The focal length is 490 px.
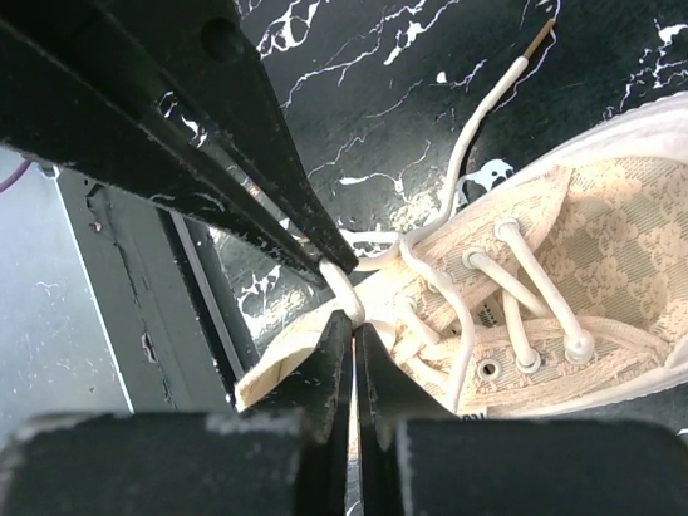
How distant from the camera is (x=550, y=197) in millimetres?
167

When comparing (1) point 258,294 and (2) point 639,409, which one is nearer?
(2) point 639,409

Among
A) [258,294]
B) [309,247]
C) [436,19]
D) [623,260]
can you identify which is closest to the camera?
[309,247]

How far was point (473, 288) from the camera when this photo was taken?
0.174 meters

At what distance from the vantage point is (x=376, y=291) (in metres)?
0.193

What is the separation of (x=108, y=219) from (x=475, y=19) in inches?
13.40

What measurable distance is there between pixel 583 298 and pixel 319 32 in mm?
211

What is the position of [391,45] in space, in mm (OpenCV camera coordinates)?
(25, -113, 262)

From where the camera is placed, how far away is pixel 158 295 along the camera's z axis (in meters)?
0.394

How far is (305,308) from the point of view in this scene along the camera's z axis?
1.003 feet

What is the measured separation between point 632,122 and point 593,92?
5.6 centimetres

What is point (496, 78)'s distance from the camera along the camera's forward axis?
9.01 inches

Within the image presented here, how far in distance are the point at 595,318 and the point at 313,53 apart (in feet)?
0.722

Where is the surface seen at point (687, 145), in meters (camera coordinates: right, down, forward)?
(0.103, -0.034, 0.143)

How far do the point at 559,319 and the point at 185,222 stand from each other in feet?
0.970

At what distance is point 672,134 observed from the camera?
14.6cm

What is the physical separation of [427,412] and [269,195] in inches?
2.72

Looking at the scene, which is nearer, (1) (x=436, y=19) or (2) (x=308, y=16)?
(1) (x=436, y=19)

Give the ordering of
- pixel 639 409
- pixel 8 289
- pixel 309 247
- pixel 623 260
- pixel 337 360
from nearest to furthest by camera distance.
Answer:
1. pixel 337 360
2. pixel 309 247
3. pixel 623 260
4. pixel 639 409
5. pixel 8 289

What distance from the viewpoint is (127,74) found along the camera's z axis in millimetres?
90

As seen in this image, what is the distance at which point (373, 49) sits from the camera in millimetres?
268

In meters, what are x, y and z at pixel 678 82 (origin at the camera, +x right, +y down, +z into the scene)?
(0.130, -0.068, 0.186)

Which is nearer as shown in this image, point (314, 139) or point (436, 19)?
point (436, 19)
